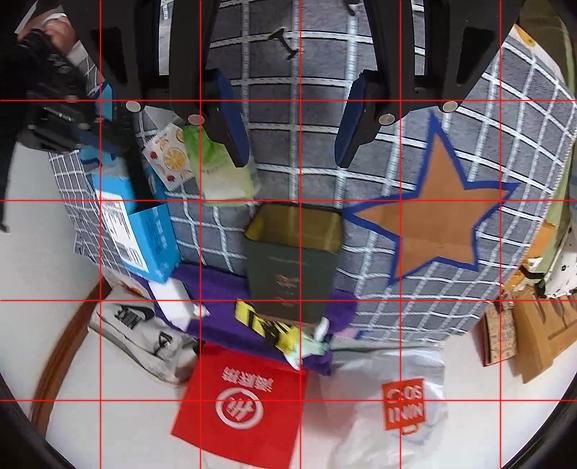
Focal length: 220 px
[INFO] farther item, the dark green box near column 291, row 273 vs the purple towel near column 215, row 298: purple towel
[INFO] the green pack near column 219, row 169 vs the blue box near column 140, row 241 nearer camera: green pack
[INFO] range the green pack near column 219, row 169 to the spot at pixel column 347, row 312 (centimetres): 21.5
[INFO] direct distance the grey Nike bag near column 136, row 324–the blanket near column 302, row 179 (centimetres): 49.4
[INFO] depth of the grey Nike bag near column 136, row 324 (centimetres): 37.5
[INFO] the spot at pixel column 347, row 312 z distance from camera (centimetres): 24.9
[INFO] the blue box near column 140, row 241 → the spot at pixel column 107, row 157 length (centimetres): 14.1
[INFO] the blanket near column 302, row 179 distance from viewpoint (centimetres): 19.7
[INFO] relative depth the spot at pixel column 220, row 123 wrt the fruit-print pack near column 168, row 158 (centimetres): -11.9
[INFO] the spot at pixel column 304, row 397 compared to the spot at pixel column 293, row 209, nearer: spot at pixel column 293, row 209
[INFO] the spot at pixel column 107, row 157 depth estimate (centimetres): 22.5
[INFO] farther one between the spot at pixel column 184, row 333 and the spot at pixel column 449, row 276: spot at pixel column 184, row 333
